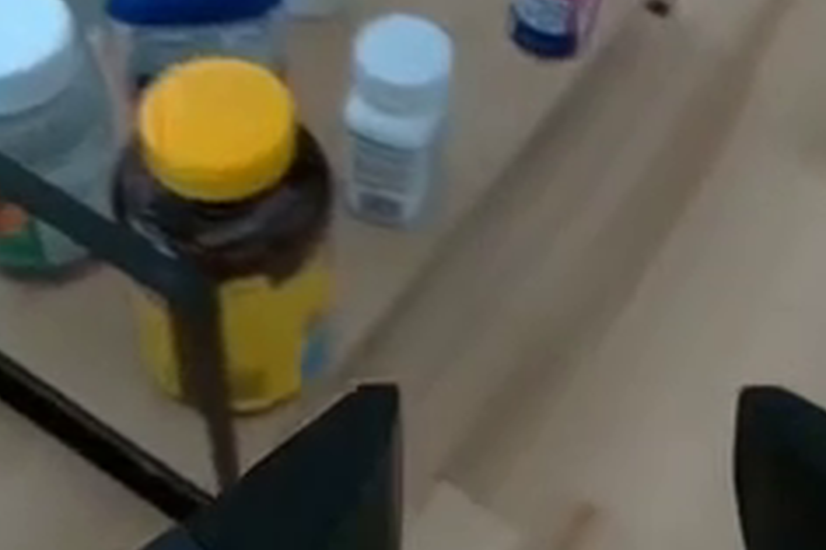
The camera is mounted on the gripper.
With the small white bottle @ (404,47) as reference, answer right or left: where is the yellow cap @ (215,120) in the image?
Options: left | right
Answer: left
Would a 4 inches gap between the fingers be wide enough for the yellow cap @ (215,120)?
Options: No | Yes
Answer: Yes
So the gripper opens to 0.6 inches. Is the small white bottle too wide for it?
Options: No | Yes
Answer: Yes
